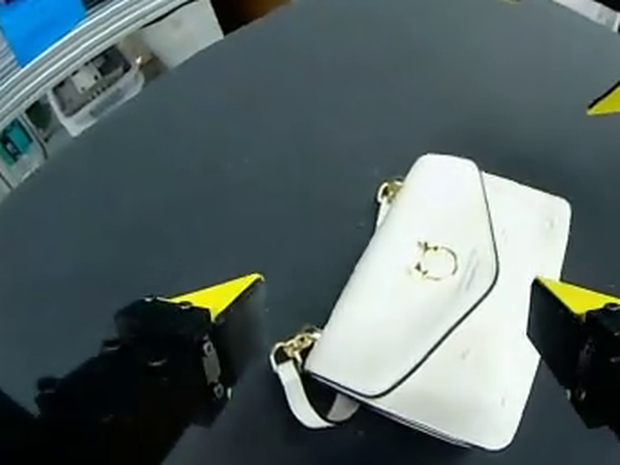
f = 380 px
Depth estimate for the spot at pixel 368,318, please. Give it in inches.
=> Roughly 9.0 in.
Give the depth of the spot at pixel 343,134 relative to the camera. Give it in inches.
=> Roughly 14.8 in.
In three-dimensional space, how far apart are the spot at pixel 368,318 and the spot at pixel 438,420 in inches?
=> Roughly 3.0 in.
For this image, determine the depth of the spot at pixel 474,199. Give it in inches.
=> Roughly 10.1 in.
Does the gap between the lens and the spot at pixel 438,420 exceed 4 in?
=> Yes.
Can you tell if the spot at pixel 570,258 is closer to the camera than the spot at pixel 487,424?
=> No.
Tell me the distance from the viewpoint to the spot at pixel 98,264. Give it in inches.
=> Roughly 13.1 in.
